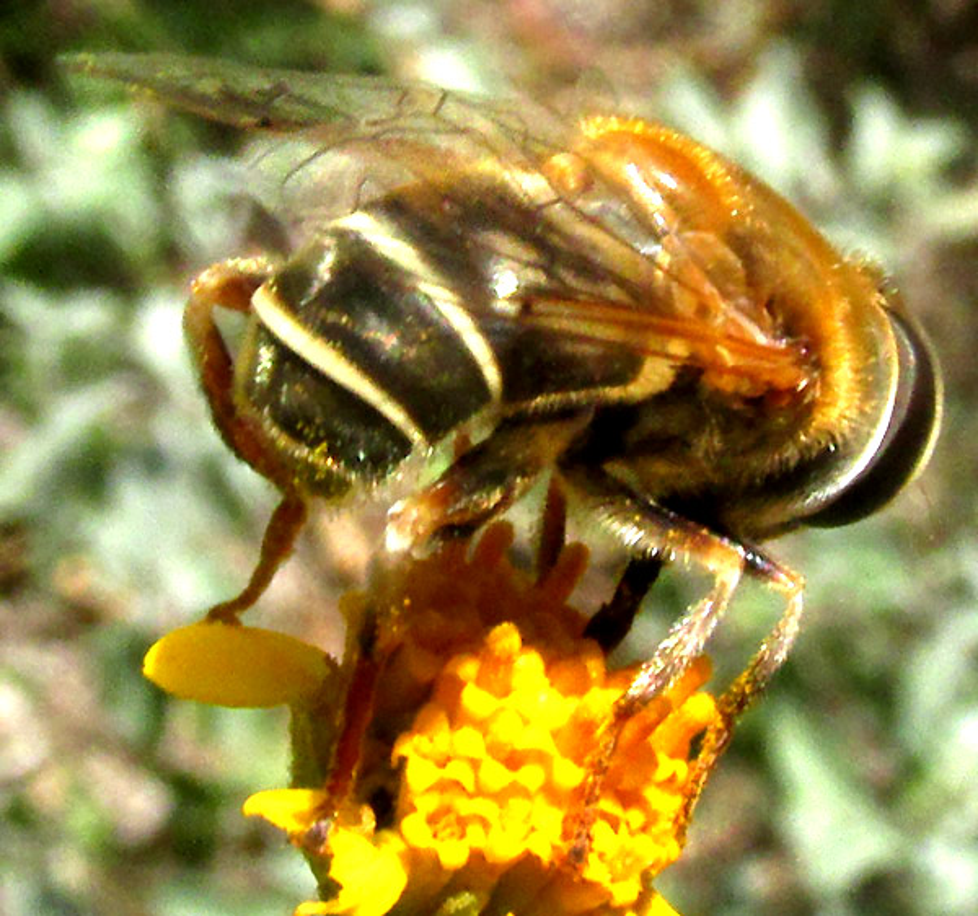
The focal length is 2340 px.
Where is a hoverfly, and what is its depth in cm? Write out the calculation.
Pixel: (546, 341)
Endpoints: (70, 61), (911, 478)
Size in the image = sqrt((911 - 70)^2 + (478 - 61)^2) = 939 px
Actual size: about 1.2 cm
Distance from the camera = focal length * actual size / size in the image = 2340 * 1.2 / 939 = 3.0 cm
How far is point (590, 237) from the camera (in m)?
0.03
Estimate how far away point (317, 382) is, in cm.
3.0
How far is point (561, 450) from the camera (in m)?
0.03
